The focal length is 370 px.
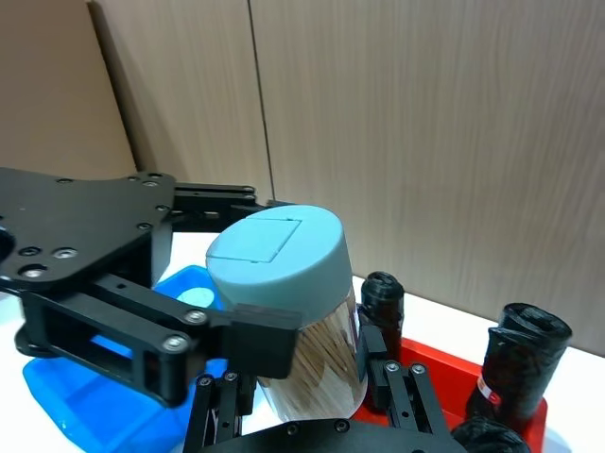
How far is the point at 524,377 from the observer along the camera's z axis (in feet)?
0.910

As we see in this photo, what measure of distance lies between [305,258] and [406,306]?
0.484 metres

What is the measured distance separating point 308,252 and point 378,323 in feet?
0.828

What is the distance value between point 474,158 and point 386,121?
0.118 m

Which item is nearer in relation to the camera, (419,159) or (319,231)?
(319,231)

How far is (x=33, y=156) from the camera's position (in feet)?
2.280

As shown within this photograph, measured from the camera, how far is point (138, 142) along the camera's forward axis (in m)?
0.845

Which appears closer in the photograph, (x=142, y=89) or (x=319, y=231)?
(x=319, y=231)

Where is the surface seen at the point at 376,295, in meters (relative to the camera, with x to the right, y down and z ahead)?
(0.069, 0.062, 0.336)

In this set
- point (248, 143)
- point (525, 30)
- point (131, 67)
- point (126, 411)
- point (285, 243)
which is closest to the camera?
point (285, 243)

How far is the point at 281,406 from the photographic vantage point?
5.53 inches

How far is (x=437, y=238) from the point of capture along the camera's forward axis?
0.507 metres

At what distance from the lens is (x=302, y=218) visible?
5.12 inches

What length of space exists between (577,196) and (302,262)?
0.405 metres

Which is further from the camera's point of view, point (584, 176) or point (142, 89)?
point (142, 89)

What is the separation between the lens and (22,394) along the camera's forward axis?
1.535 ft

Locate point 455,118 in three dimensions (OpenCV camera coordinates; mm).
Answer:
(179, -126, 428)

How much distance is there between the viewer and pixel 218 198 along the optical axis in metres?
0.168

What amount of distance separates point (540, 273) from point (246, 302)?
0.454m

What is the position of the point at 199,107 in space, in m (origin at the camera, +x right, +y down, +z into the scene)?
(-0.184, -0.219, 0.678)

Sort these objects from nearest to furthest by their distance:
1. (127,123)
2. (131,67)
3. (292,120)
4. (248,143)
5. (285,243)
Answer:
1. (285,243)
2. (292,120)
3. (248,143)
4. (131,67)
5. (127,123)

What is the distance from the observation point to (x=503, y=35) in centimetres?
36.8

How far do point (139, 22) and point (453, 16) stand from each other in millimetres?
557
